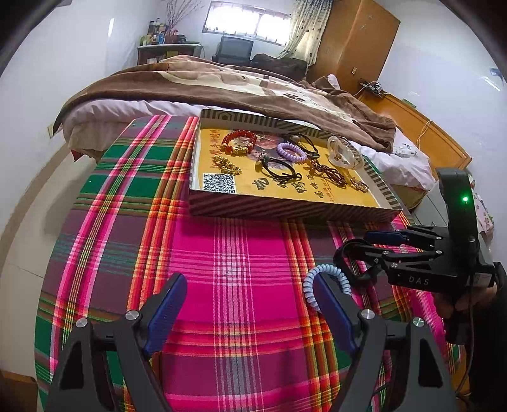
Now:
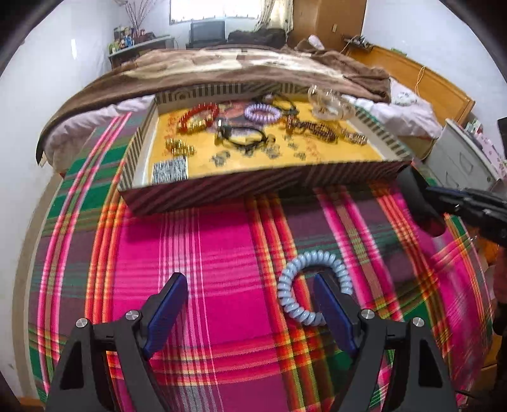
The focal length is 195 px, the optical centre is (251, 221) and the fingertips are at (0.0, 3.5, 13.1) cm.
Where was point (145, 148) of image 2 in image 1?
[195, 156]
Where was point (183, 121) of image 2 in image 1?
[227, 141]
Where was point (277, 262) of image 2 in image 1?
[302, 269]
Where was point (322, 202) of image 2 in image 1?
[332, 232]
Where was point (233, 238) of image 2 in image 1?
[272, 246]
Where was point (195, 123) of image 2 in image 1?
[239, 148]
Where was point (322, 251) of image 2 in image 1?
[332, 265]
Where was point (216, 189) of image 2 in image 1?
[261, 208]
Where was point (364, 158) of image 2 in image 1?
[365, 204]
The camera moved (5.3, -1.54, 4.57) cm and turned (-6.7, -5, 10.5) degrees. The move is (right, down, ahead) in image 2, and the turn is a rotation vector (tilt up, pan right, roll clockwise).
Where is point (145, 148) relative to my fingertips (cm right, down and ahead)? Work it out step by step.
In image 1: (195, 156)
Lens distortion: too large to triangulate
Depth by eye ≈ 19.1 cm
Right of the camera ≈ -12.3 cm
Down from the camera ≈ -8.6 cm
Offset = (right, down, depth) - fingertips = (-12.3, -8.6, 19.1) - (0.0, 3.5, 13.1) = (-12.3, -12.1, 6.0) cm
If I closed now, would that point be between the fingertips? no
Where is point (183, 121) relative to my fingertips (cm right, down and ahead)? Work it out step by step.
In image 1: (227, 141)
Lens distortion: too large to triangulate
Depth by eye ≈ 22.9 cm
Right of the camera ≈ -9.2 cm
Down from the camera ≈ -13.7 cm
Offset = (right, down, depth) - fingertips = (-9.2, -13.7, 22.9) - (0.0, 3.5, 13.1) = (-9.2, -17.2, 9.8) cm
If I closed now, would that point be between the fingertips? no
